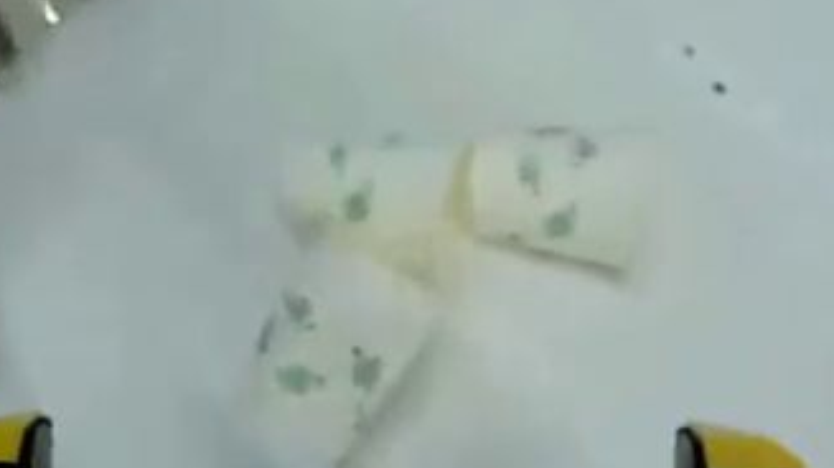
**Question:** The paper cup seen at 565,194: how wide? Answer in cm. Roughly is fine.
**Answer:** 6 cm wide.

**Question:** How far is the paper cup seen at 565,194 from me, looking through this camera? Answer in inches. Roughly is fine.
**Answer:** Its depth is about 9 in.

